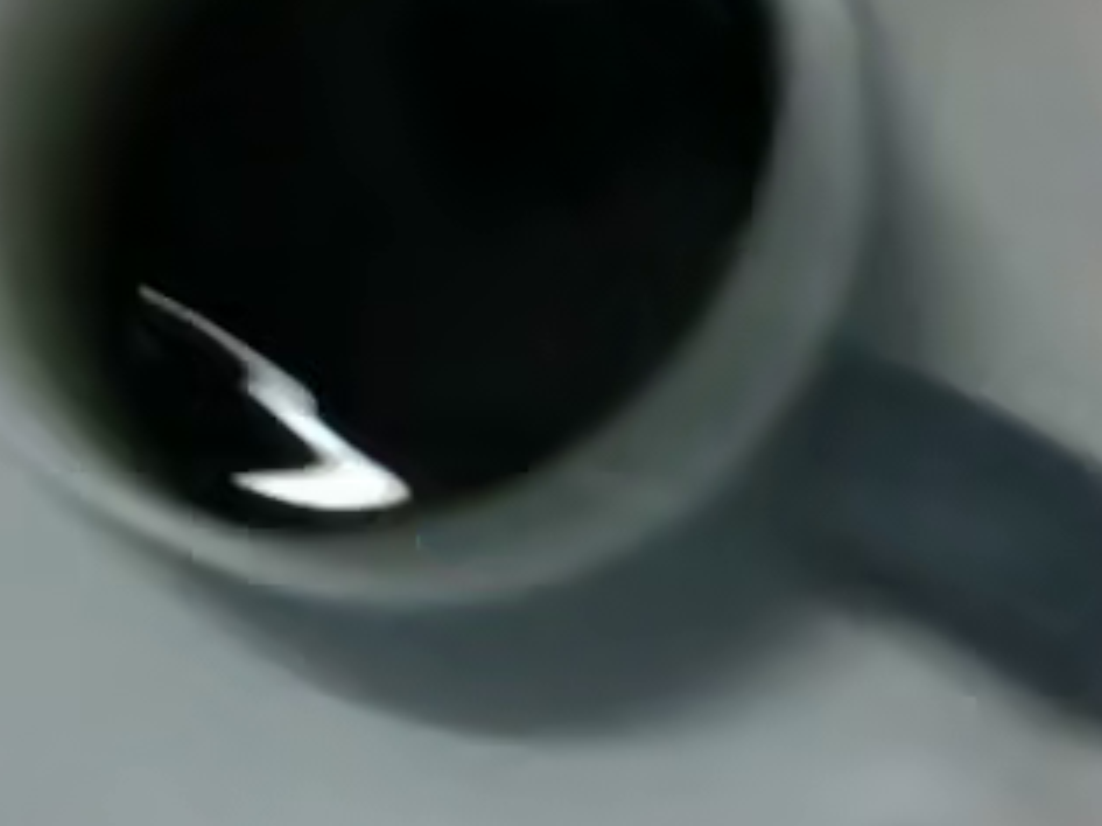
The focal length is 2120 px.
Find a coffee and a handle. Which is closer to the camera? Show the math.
Coffee: at (432, 103), depth ≈ 28.5 cm
Handle: at (928, 502), depth ≈ 25.4 cm
Compare the depths: 25.4 < 28.5
Closer: handle
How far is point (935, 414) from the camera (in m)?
0.26
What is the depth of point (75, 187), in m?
0.30
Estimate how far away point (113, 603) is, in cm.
28.5
